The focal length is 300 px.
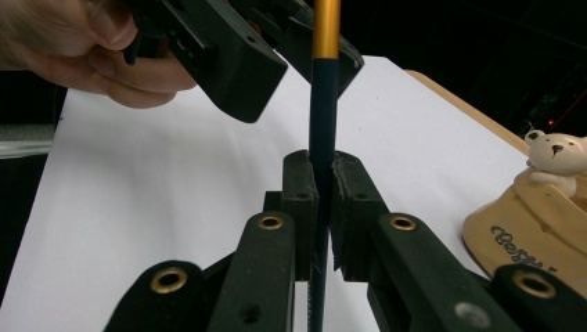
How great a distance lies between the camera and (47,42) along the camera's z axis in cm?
15.5

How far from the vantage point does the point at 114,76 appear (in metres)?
0.16

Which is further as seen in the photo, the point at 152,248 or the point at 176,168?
the point at 176,168

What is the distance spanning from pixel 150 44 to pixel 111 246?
0.12 metres

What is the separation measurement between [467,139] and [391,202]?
0.20 m

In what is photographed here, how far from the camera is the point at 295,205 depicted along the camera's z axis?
7.1 centimetres

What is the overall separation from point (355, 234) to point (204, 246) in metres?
0.14

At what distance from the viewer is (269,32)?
0.15 meters

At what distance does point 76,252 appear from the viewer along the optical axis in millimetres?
165

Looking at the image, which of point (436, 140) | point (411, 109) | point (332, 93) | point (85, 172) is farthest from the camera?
point (411, 109)

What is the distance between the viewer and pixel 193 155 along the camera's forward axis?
248 millimetres

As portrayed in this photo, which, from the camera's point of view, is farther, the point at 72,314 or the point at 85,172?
the point at 85,172

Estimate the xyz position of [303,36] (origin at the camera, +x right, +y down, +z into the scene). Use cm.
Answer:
(0.5, -6.0, 13.9)

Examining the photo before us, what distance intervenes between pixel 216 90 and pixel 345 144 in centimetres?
23.5

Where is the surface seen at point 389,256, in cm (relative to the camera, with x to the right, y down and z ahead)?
(2.0, 1.9, 6.1)

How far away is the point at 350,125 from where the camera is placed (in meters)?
0.34

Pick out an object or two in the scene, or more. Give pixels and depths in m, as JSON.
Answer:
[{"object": "slim stick", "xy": [324, 89], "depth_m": 0.085}]

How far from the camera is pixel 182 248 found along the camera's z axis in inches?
7.12
